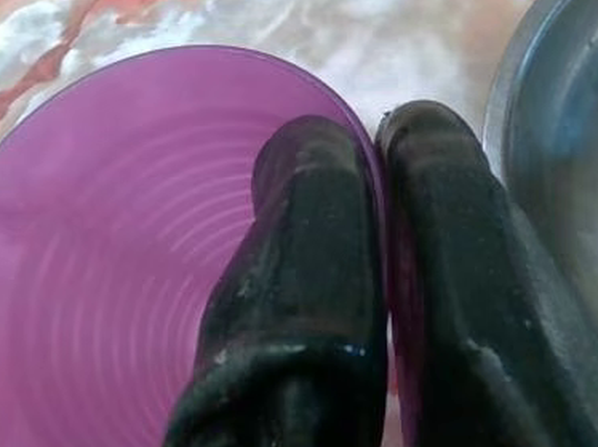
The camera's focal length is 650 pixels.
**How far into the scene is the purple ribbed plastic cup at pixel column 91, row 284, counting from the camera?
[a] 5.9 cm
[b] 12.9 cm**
b

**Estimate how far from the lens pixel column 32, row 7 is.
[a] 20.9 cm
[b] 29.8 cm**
b

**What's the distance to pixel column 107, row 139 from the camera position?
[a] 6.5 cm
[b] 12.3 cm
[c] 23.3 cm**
b

